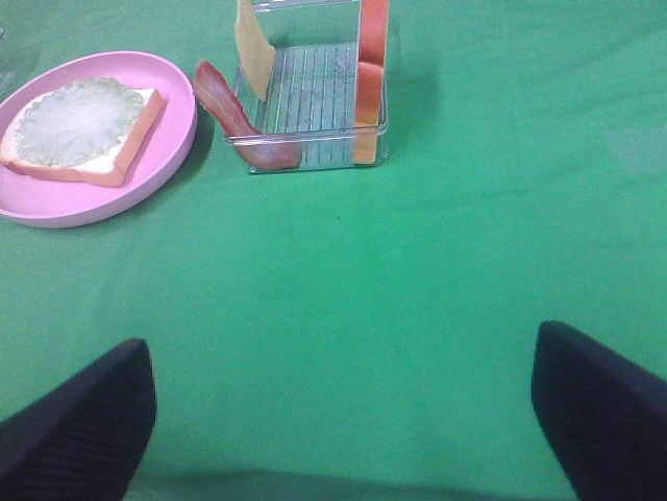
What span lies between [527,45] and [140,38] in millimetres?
410

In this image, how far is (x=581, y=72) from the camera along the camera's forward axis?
458 millimetres

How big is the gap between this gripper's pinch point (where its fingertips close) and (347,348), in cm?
22.7

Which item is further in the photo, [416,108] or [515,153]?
[416,108]

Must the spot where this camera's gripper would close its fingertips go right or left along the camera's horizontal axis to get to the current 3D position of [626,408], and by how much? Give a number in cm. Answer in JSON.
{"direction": "right", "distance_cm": 4.8}

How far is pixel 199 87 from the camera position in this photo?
1.269 feet

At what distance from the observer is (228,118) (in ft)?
1.340

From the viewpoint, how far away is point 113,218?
434 mm

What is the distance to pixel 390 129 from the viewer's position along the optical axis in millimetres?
450

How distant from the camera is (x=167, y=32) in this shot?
586 millimetres

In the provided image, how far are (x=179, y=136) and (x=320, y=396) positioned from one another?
265 mm

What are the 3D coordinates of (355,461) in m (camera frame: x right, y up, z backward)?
(0.013, -0.133, -0.304)

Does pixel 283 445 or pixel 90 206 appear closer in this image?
pixel 283 445

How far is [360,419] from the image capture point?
1.039 feet

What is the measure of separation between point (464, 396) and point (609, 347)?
0.094 m

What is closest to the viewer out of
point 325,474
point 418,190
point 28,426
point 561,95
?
point 28,426

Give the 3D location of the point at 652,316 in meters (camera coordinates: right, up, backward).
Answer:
(0.199, -0.053, -0.328)

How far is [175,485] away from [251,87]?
0.325 metres

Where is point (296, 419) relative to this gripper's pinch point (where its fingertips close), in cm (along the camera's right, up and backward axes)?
(-2.3, -8.4, -20.1)

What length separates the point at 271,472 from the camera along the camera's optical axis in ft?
1.008

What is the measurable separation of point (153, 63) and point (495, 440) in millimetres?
438

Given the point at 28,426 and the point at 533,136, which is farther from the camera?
the point at 533,136

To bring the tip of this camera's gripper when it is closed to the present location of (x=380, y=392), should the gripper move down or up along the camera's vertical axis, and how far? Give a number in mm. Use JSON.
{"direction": "down", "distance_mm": 68}

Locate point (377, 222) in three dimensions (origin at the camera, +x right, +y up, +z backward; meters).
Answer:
(0.034, 0.007, -0.396)

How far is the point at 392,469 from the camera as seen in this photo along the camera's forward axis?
29.9 centimetres

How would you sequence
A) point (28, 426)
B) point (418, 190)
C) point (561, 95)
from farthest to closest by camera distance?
point (561, 95) → point (418, 190) → point (28, 426)

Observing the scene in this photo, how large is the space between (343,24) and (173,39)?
0.190 metres
